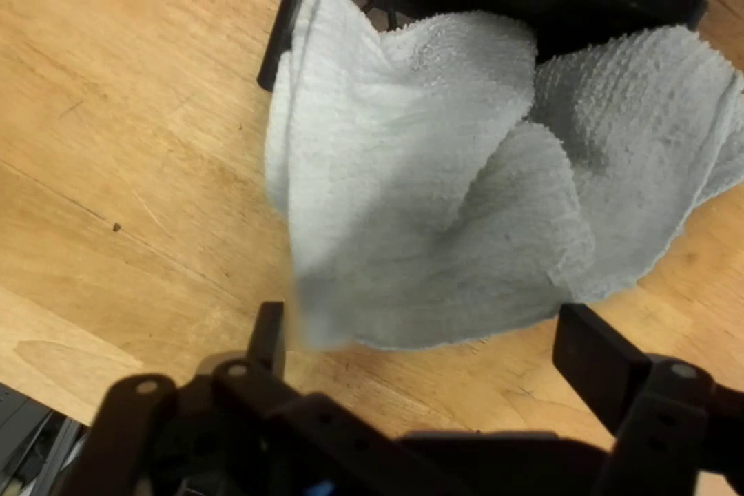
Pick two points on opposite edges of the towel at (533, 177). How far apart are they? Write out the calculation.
Actual size ≈ 16.6 cm
Edge pixels: (266, 172), (738, 182)
Size in pixels = sqrt((738 - 266)^2 + (182 - 172)^2) = 472 px
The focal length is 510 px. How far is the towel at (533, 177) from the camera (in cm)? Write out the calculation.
Distance from the camera = focal length * actual size / size in pixels = 510 * 16.6 / 472 = 17.9 cm
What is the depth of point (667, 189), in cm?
16.0
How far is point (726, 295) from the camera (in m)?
0.339
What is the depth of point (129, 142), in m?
0.313
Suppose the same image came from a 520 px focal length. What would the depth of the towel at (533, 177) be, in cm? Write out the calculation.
Distance from the camera = focal length * actual size / size in pixels = 520 * 16.6 / 472 = 18.3 cm
